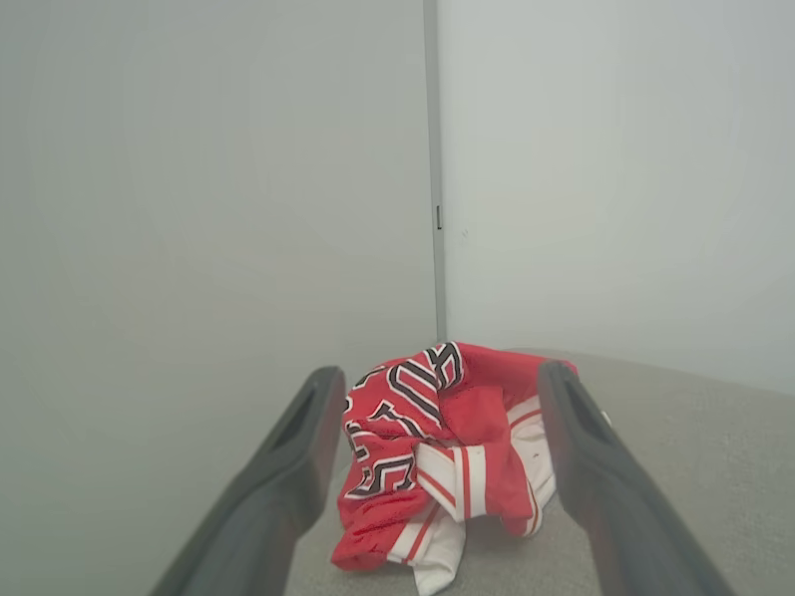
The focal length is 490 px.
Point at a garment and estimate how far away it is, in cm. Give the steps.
Location: (443, 420)
Edge pixels: (438, 590), (457, 343)
Apparent size = √((457 − 438)² + (590 − 343)²) = 248 px
Real size ≈ 15.6 cm
Depth = focal length × real size / apparent size = 490 × 15.6 / 248 = 30.8 cm
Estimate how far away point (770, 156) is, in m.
0.54
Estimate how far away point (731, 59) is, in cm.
52.5
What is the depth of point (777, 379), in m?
0.62
